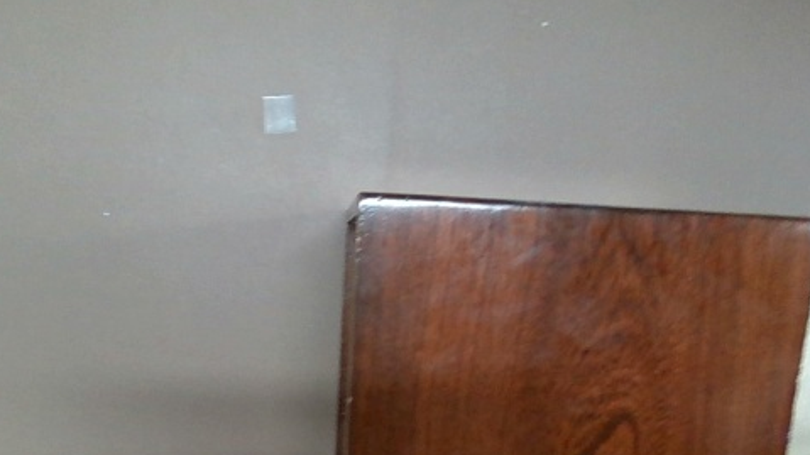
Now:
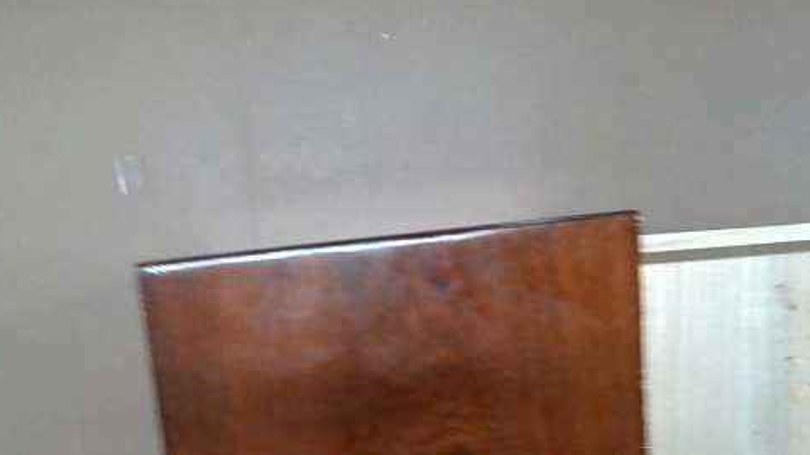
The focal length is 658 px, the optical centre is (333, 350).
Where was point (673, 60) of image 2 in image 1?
[803, 93]
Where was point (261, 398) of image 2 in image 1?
[453, 338]
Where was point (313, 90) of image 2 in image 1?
[468, 63]
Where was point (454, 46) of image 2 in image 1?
[606, 45]
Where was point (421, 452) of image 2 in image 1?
[590, 411]
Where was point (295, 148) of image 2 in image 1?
[441, 115]
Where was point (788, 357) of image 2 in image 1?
out of view
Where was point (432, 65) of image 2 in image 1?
[583, 59]
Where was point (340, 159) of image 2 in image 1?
[482, 134]
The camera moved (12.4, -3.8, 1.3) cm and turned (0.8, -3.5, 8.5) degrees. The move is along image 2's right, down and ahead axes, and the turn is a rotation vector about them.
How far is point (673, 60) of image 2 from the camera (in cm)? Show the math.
Match in image 1: (803, 93)
Lens distortion: small
Corrected for the turn = (803, 93) rotated by (-0.8, 3.5, -8.5) degrees = (818, 20)
Parallax in x = 818 − 673 = 145 px
Pixels from centre = 818 − 333 = 485 px
Depth = (focal length × move right − pixels from centre × move ahead) / parallax = (658 × 12.4 − 485 × 1.3) / 145 = (8159.2 − 630.5) / 145 = 7528.7 / 145 = 51.9 cm
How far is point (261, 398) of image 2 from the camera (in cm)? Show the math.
Match in image 1: (453, 338)
Lens distortion: small
Corrected for the turn = (453, 338) rotated by (-0.8, 3.5, -8.5) degrees = (492, 326)
Parallax in x = 492 − 261 = 231 px
Pixels from centre = 492 − 333 = 159 px
Depth = (focal length × move right − pixels from centre × move ahead) / parallax = (658 × 12.4 − 159 × 1.3) / 231 = (8159.2 − 206.7) / 231 = 7952.5 / 231 = 34.4 cm
